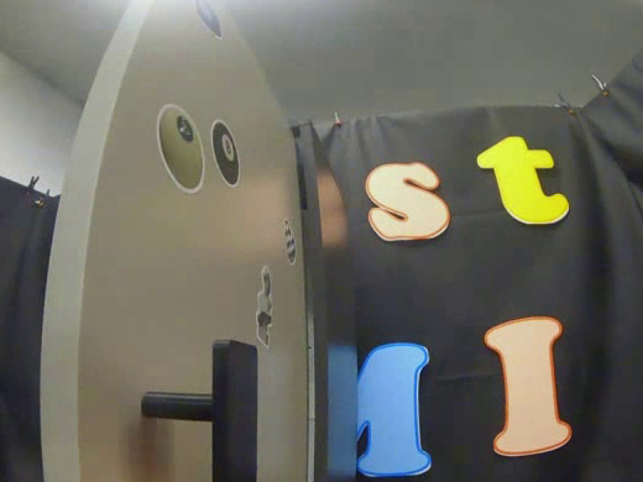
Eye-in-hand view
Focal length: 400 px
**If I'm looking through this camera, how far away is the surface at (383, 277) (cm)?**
88 cm

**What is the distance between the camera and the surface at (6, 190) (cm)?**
115 cm

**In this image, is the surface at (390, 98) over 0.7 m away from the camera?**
yep

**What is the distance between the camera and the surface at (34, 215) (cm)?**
122 cm

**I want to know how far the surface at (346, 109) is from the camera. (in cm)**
185 cm

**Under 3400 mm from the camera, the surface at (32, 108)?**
yep

